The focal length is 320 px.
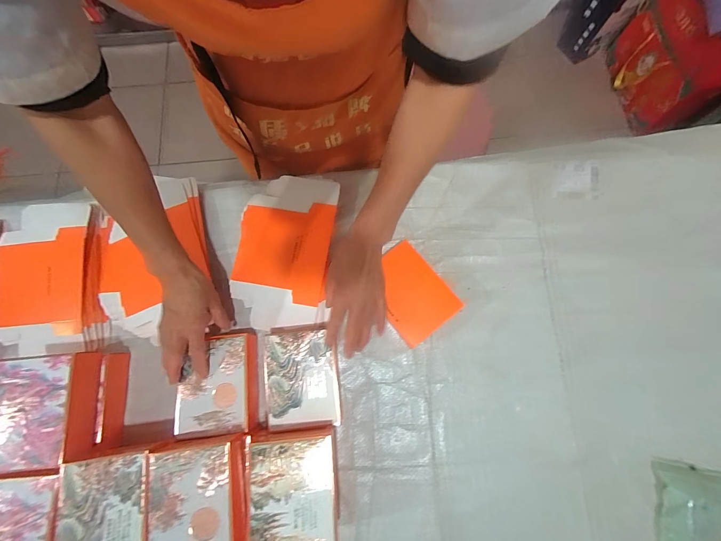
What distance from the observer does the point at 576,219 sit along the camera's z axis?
21.53 inches

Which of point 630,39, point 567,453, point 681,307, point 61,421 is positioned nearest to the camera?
point 61,421

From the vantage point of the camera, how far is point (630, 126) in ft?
4.39

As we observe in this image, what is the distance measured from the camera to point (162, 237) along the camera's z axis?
0.38 metres

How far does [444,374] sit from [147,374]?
18.15 inches

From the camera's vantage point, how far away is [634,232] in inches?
21.64

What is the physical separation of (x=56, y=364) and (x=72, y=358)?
0.051ft

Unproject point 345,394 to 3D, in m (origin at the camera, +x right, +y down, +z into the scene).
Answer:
(-0.022, 0.185, 0.472)

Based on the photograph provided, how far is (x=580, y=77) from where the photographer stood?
1.49 metres

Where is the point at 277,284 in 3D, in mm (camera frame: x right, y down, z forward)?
(-132, 22, 501)

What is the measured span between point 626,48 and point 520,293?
1.52 m

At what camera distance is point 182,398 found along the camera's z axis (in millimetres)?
436

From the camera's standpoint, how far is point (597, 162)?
1.845ft

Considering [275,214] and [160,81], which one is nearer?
[275,214]

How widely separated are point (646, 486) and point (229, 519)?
54.8 centimetres

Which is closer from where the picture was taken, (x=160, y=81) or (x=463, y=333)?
(x=463, y=333)

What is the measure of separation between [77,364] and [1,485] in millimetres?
147

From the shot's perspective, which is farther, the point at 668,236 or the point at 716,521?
the point at 668,236

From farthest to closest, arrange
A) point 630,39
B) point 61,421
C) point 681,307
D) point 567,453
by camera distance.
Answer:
point 630,39 > point 681,307 > point 567,453 > point 61,421

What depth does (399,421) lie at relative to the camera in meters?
0.47

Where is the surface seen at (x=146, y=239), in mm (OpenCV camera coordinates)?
(-255, -37, 375)

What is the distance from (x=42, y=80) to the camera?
0.25m

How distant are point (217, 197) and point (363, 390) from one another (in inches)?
16.09
